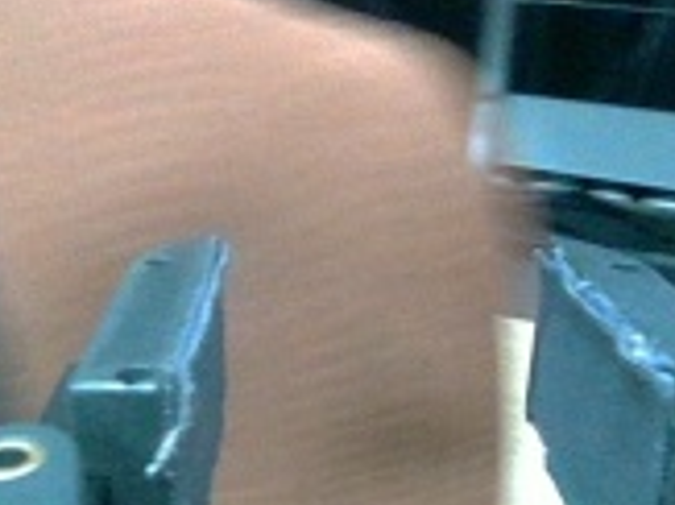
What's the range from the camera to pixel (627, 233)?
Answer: 214.8 centimetres
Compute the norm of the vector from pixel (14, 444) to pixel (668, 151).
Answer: 183.6 centimetres
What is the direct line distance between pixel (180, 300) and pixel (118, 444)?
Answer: 2.0 centimetres
